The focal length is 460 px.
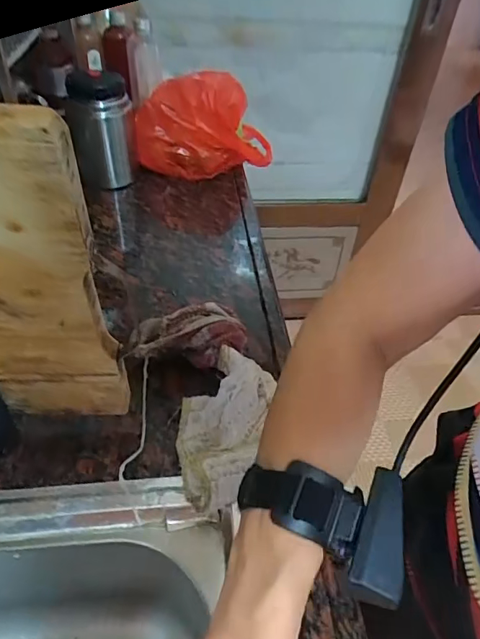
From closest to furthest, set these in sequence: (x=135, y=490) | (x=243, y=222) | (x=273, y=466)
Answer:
(x=273, y=466) → (x=135, y=490) → (x=243, y=222)

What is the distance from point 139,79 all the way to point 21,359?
2.486ft

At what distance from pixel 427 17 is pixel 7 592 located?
263.4cm

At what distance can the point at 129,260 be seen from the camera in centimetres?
71.8

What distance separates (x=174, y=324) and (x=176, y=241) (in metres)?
0.29

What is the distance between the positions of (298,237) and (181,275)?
131.7cm

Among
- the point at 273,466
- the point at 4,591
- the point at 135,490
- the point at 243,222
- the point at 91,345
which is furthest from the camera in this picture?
the point at 243,222

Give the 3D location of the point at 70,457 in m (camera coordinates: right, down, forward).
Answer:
(-0.166, 0.136, 0.450)

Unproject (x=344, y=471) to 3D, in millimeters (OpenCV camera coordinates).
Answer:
(59, 86, 258)

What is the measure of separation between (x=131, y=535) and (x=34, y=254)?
26.5cm

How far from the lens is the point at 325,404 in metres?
0.27

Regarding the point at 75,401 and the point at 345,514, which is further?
the point at 75,401

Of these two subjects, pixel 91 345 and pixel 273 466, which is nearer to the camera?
pixel 273 466

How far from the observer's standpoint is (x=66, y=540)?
1.325 feet

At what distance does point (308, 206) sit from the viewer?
189.7 centimetres

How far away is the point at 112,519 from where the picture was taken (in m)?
0.41

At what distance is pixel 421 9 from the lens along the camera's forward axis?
2.22m

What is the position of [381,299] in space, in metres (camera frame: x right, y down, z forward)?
(0.082, -0.012, 0.266)

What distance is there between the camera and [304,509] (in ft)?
0.80

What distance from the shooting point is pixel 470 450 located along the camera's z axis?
0.32m

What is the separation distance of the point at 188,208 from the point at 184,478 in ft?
1.84

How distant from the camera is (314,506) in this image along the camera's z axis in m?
0.24

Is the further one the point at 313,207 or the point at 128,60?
the point at 313,207
